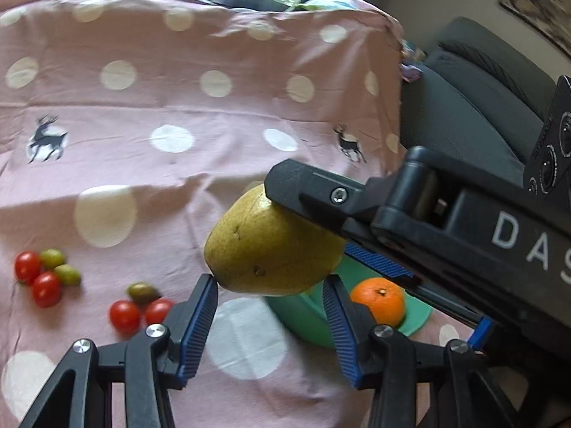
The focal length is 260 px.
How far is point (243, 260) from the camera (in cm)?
10.0
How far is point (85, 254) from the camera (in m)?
0.202
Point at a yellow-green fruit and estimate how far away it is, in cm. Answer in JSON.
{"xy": [261, 248], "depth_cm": 9.7}
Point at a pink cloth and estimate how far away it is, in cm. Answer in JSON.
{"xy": [177, 99], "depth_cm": 42.2}
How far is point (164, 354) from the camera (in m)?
0.068
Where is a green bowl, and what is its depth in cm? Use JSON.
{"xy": [301, 312], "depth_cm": 19.1}
